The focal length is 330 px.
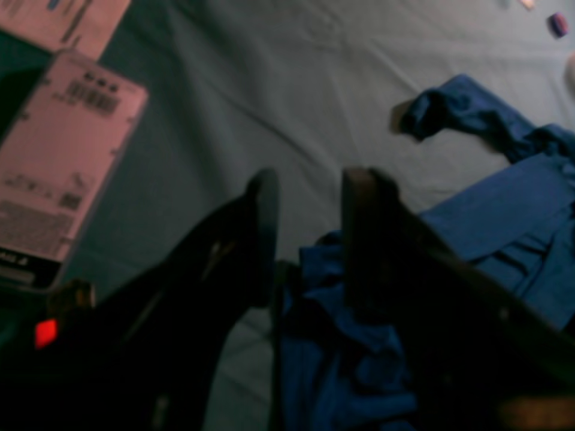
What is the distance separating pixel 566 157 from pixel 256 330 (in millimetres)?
550

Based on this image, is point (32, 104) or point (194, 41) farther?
point (194, 41)

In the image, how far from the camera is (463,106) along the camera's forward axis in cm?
38.9

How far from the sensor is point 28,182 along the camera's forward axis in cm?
17.1

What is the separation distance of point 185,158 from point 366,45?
0.781 ft

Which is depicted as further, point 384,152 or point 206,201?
point 384,152

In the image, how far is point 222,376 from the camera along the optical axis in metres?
0.204

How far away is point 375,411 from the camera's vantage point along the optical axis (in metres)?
0.232

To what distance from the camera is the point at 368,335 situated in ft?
0.790

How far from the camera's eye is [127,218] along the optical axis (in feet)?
0.668

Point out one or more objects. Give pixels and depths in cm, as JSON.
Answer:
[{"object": "tabletop", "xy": [289, 89], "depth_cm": 28.2}, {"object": "t-shirt", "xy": [528, 221], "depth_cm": 39.9}, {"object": "white printed box", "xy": [50, 173], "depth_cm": 17.6}]

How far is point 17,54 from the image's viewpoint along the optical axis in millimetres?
200

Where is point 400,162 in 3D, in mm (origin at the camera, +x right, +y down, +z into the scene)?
(115, -54, 323)

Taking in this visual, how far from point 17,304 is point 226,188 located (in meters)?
0.126

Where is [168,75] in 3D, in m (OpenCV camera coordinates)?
(-0.082, -0.098, 0.237)

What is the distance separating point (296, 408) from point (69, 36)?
0.277 m

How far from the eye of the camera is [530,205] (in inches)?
16.05
